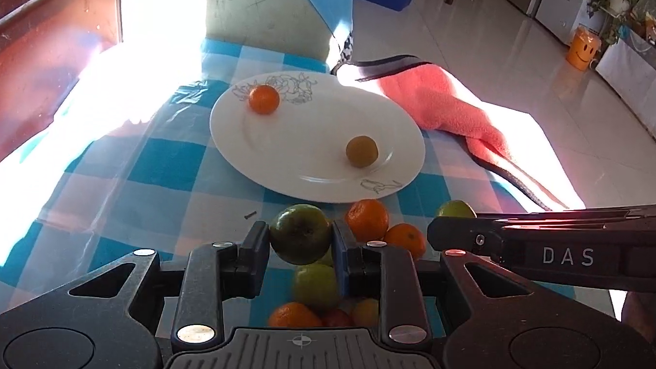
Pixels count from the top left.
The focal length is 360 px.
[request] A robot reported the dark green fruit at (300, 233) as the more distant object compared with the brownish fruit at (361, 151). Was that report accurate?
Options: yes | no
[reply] no
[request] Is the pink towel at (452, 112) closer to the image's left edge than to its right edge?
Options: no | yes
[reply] no
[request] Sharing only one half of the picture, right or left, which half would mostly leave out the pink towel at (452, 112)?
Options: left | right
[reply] left
